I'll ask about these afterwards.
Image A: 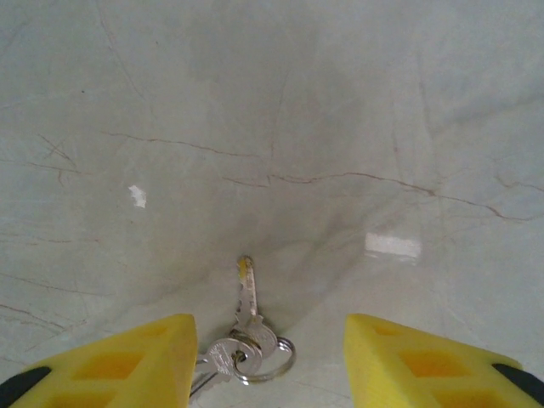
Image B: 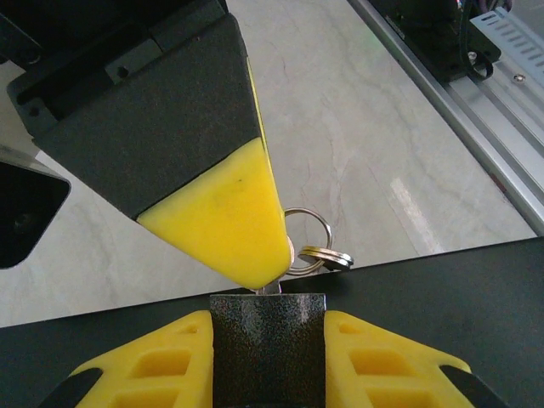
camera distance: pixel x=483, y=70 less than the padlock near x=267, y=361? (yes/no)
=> no
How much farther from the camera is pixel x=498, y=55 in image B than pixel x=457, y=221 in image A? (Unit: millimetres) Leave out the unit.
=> 252
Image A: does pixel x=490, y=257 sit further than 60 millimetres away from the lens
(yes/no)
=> yes
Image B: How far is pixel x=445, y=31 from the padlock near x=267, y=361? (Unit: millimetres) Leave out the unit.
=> 429
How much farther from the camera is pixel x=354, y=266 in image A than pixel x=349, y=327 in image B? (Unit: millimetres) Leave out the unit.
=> 24
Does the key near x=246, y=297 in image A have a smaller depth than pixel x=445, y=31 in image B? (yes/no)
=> yes
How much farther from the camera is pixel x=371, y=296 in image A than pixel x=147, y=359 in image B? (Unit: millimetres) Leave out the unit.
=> 39
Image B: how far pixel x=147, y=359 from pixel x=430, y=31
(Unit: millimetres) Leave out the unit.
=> 443
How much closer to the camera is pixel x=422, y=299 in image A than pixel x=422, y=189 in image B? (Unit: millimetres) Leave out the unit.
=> 200
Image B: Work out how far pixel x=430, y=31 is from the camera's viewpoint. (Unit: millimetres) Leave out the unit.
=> 380
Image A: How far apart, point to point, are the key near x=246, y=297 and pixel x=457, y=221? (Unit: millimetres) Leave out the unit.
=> 68
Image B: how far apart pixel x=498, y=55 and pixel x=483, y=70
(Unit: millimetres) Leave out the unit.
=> 21
